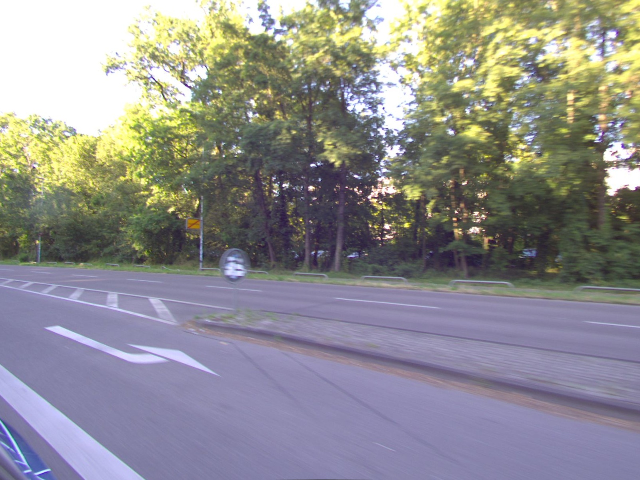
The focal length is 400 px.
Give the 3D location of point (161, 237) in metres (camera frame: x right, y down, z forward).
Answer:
(-11.85, -0.17, 30.02)

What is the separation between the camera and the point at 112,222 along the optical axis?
138 ft

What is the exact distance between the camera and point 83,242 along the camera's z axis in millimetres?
38195

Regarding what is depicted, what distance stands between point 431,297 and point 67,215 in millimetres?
37155

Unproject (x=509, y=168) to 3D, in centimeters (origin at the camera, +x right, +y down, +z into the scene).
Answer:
(765, -282, 1602)

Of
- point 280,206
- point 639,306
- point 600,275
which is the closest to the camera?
point 639,306

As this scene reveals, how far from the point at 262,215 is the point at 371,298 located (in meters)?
15.9

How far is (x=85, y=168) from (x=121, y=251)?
1778 cm

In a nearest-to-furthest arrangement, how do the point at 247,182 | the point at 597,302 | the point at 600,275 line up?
the point at 597,302 < the point at 600,275 < the point at 247,182

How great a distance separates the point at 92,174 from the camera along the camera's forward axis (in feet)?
150

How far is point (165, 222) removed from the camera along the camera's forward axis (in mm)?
28936

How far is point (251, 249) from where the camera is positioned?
30.0 m

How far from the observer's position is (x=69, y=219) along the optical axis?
37.3m

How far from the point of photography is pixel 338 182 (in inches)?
889

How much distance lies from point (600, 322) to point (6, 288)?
2030 centimetres

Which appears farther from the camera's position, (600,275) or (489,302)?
(600,275)

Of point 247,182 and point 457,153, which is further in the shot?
point 247,182

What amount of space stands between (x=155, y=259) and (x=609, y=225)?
1133 inches

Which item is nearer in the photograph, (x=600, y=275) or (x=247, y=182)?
(x=600, y=275)

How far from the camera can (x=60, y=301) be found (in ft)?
38.4

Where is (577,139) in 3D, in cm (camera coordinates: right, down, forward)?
(894, -340, 1371)

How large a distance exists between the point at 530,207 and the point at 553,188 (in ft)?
6.84

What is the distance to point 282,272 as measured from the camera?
24.5 m
